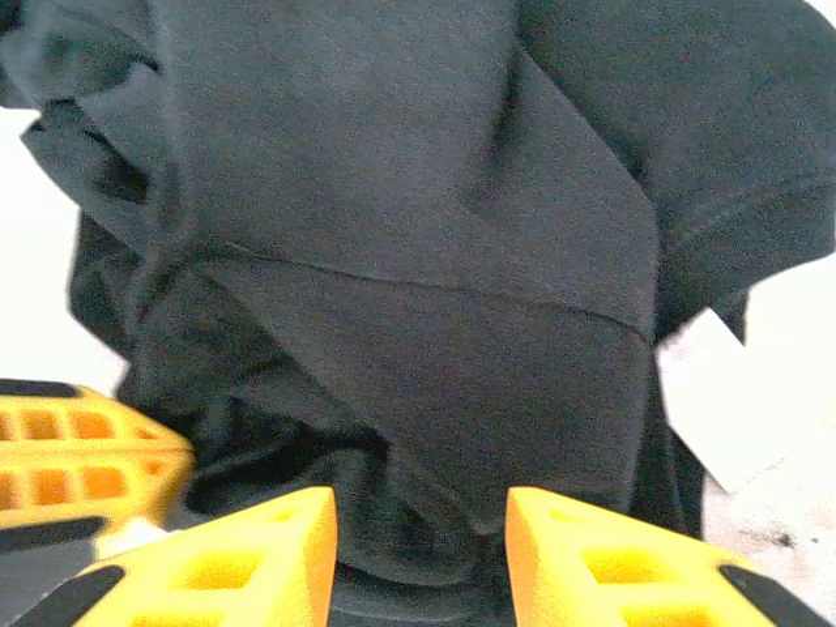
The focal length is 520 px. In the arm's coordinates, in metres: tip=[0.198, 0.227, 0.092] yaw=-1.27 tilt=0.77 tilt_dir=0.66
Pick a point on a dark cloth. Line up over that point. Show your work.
Dark cloth: pixel (396, 242)
Going straight down, the gripper lands at: (458, 500)
Gap right in the image ≈ -0.010 m
Gap up in the image ≈ 0.060 m
Image right, in the arm's axes = (cos(yaw), sin(yaw)) = (cos(-1.27), sin(-1.27)) = (0.296, -0.955)
Image up, in the arm's axes = (-sin(yaw), cos(yaw)) = (0.955, 0.296)
Move = gap right * image right + gap up * image up = -0.010 * (0.296, -0.955) + 0.060 * (0.955, 0.296) = (0.054, 0.027) m
Target = tip + move = (0.198, 0.227) + (0.054, 0.027) = (0.252, 0.254) m
Distance to move = sqrt(0.054^2 + 0.027^2) = 0.060 m
Lined up to begin with (within 0.02 m)? 0.060 >= 0.02, so no
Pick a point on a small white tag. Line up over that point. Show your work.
Small white tag: pixel (733, 412)
Going straight down, the gripper lands at: (458, 500)
Gap right in the image ≈ 0.072 m
Gap up in the image ≈ 0.022 m
Image right, in the arm's axes = (cos(yaw), sin(yaw)) = (cos(-1.27), sin(-1.27)) = (0.296, -0.955)
Image up, in the arm's axes = (-sin(yaw), cos(yaw)) = (0.955, 0.296)
Move = gap right * image right + gap up * image up = 0.072 * (0.296, -0.955) + 0.022 * (0.955, 0.296) = (0.042, -0.062) m
Target = tip + move = (0.198, 0.227) + (0.042, -0.062) = (0.240, 0.165) m
Distance to move = sqrt(0.042^2 + (-0.062)^2) = 0.075 m
Lined up to begin with (within 0.02 m)? 0.075 >= 0.02, so no
